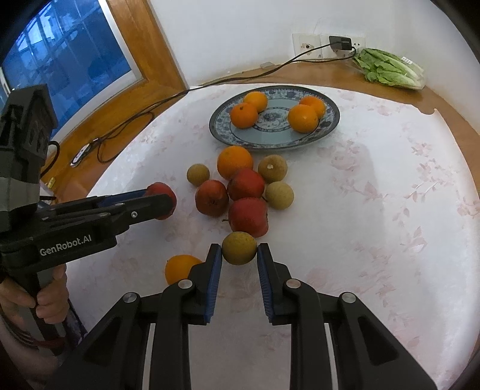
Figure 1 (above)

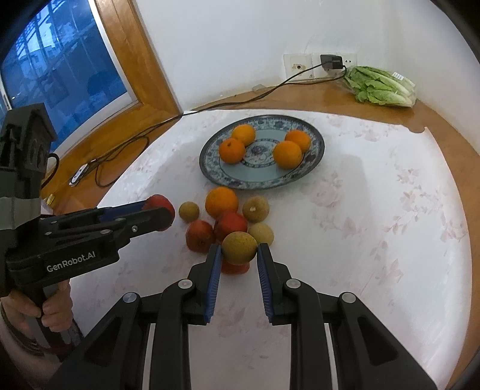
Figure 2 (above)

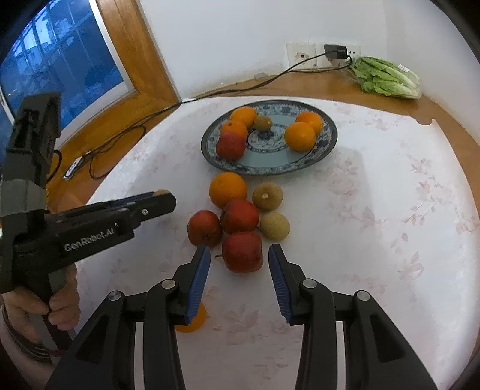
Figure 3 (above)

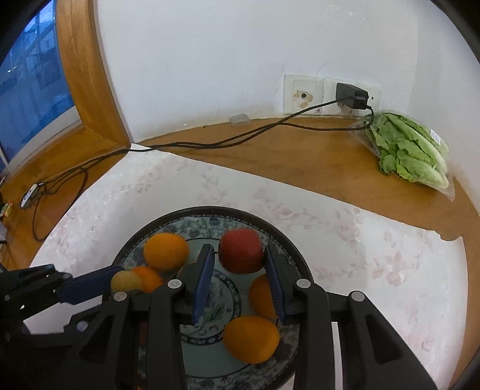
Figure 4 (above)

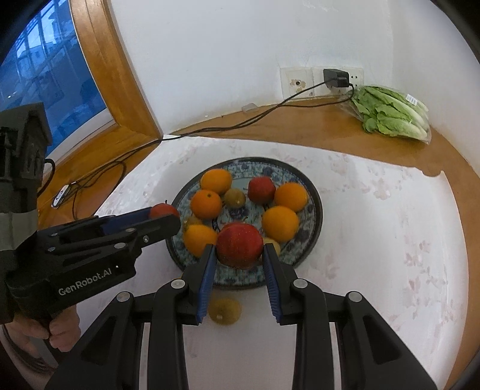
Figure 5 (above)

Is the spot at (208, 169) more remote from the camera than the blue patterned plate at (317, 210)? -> yes
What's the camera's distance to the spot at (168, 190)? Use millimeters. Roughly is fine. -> approximately 273 millimeters
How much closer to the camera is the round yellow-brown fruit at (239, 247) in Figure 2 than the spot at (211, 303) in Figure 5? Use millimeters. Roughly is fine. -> 22 millimeters
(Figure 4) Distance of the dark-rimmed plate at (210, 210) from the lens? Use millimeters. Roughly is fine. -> approximately 173 millimeters
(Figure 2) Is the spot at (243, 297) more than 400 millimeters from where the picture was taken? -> no
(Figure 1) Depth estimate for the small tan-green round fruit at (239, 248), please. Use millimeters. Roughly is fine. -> approximately 115 millimeters
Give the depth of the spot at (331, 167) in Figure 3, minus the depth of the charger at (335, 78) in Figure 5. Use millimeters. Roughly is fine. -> -126 millimeters
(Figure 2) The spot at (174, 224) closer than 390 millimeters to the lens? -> yes
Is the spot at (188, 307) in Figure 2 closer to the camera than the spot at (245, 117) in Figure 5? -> yes
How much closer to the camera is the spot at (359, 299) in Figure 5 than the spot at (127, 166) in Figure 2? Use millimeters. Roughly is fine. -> 305 millimeters
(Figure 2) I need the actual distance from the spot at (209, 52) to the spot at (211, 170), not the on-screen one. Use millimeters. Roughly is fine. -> approximately 374 millimeters
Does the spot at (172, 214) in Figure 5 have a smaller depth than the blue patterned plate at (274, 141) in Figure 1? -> yes
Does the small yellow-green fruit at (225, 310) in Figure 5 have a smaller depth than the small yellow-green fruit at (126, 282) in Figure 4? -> no
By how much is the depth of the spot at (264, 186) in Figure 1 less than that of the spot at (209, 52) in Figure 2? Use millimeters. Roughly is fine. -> 212 millimeters
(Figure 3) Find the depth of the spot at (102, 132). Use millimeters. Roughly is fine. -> approximately 435 millimeters
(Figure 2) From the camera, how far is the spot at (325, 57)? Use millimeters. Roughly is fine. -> approximately 363 millimeters
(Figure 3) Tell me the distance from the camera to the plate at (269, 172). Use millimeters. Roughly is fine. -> approximately 179 millimeters
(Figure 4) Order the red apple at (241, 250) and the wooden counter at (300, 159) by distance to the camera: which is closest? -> the red apple
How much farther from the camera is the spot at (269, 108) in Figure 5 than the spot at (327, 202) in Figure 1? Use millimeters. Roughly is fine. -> 262 millimeters
